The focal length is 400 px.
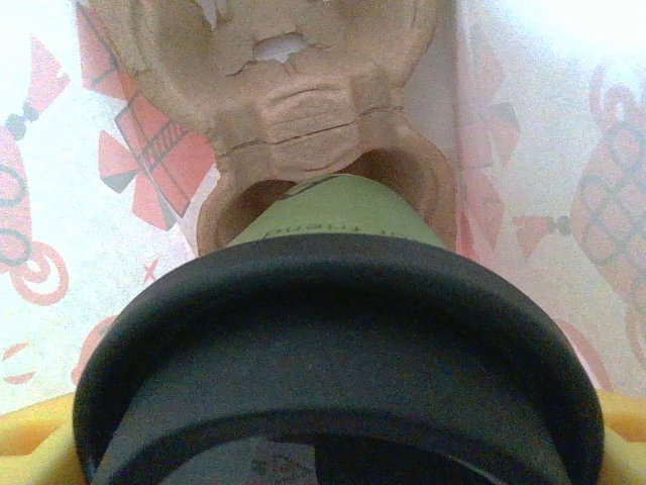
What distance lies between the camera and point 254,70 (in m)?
0.139

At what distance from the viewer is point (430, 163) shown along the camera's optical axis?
160 millimetres

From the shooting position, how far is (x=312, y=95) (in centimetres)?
13.1

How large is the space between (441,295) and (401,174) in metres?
0.119

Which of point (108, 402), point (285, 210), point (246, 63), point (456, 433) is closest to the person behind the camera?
point (456, 433)

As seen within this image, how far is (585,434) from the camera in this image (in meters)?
0.064

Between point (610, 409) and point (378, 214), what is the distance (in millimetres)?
57

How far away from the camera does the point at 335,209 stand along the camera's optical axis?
0.089 metres

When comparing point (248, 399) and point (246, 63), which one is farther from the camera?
point (246, 63)

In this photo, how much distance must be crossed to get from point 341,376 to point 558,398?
0.131 feet

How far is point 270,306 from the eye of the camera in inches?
2.28

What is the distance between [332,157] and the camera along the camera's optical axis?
0.458 feet

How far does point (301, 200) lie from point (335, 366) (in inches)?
2.40

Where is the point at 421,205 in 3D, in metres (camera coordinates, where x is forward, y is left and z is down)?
(0.169, -0.041, -0.016)

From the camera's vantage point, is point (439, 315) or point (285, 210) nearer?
point (439, 315)

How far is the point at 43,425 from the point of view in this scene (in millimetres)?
67

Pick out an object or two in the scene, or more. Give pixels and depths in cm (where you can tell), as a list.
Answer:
- tight paper bag (534,151)
- round-lidded takeout coffee (337,303): 5.7 cm

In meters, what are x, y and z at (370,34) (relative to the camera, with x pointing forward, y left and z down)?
(0.138, -0.016, -0.073)
